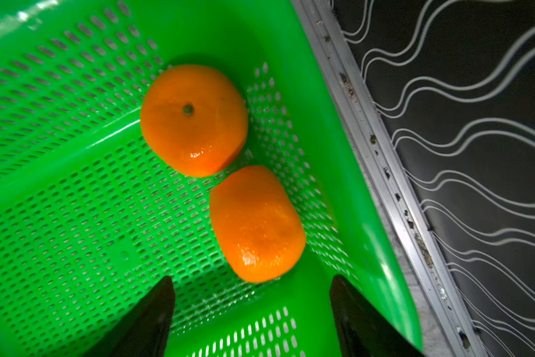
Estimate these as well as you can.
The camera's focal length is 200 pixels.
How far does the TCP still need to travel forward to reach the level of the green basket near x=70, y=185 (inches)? Approximately 3.6 in.
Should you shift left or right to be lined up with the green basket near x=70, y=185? My answer: left.
